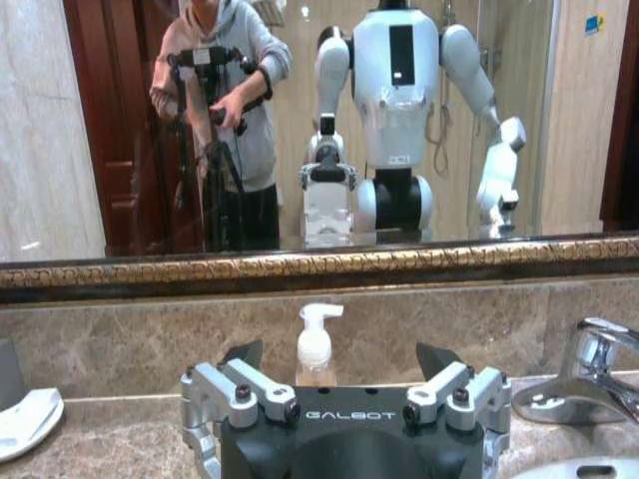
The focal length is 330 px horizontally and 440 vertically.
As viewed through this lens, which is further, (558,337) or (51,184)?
(51,184)

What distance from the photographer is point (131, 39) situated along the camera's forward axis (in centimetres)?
149.3

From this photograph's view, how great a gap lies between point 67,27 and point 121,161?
75.4 centimetres

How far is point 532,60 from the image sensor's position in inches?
71.19

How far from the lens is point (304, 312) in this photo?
348 millimetres

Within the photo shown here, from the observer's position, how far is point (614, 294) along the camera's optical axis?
43.9cm

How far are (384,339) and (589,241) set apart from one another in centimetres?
27.9

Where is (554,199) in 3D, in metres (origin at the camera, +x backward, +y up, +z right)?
(-1.664, 0.174, 1.186)

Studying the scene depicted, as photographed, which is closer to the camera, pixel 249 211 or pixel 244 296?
pixel 244 296

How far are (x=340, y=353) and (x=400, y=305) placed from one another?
9.7 centimetres

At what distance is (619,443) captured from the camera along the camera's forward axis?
386 mm

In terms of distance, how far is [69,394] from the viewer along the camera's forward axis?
1.542ft

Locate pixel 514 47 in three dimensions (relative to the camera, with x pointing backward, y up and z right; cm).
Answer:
(-196.3, 89.1, 115.9)

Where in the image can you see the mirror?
[419,131]

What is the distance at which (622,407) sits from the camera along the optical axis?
1.181 ft

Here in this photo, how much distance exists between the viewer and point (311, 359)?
0.35 meters

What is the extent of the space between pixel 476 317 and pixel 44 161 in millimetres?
1021

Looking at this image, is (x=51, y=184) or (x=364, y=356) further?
(x=51, y=184)
